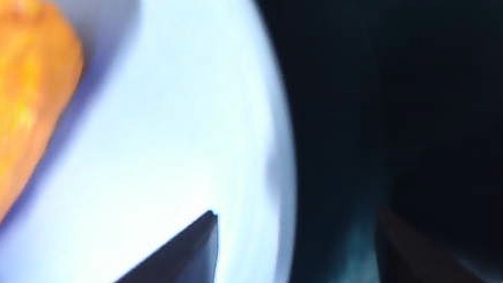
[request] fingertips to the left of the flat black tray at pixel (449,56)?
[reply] Yes.
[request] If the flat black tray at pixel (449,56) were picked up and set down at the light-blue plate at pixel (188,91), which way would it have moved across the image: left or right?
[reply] Left.
